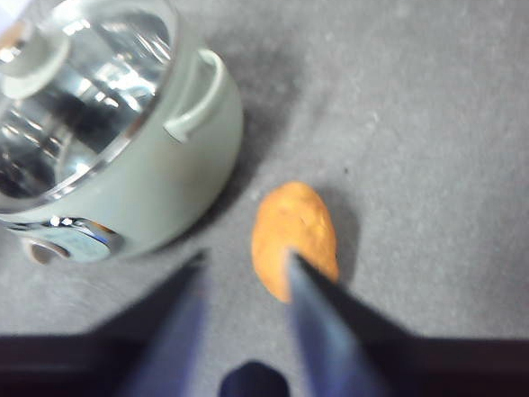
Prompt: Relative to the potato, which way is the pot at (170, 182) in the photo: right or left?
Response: left

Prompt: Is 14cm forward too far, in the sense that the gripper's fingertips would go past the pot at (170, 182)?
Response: no

